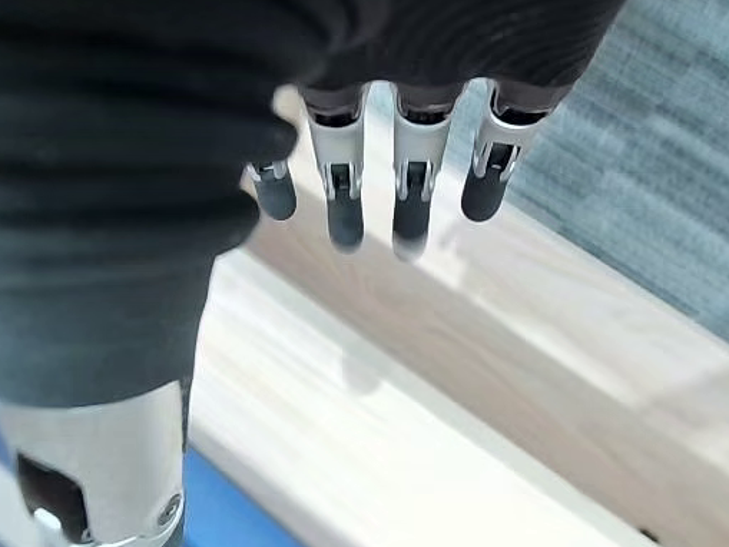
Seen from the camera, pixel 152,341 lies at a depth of 58mm.
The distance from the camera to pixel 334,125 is 134mm.
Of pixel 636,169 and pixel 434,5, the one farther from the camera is pixel 636,169.
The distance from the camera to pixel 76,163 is 44mm.
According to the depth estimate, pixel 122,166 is 46mm from the camera.
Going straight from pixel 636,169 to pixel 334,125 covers 578mm.
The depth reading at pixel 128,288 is 52mm.
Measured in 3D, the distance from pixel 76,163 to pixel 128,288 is 15mm.
